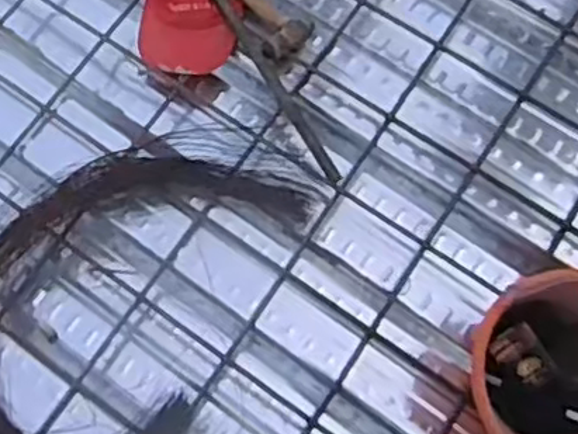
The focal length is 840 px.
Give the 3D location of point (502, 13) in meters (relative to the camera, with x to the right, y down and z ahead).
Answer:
(0.336, -0.323, 1.342)

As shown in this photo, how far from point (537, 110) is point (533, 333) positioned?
386 millimetres

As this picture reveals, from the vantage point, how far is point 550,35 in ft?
4.332

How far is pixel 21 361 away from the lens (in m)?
1.154

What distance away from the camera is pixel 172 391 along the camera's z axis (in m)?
1.147

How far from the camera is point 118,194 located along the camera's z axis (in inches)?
48.68

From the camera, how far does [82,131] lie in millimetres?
1236

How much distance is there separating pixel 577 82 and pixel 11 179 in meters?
0.873

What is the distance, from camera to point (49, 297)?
1231 mm

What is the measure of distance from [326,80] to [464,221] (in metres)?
0.292

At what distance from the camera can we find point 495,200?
123.8 cm

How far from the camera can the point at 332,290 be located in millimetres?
1209

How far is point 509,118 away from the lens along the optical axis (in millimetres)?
1317

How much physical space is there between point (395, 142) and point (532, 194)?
0.205 metres

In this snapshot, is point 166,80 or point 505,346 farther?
point 166,80

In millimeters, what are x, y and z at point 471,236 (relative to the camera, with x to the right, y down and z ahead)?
(260, 27, 1240)

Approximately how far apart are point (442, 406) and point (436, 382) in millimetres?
32

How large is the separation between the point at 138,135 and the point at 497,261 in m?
0.551

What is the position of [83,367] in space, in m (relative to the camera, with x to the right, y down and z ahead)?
(-0.283, 0.207, 1.154)

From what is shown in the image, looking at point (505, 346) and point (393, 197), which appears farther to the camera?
point (393, 197)
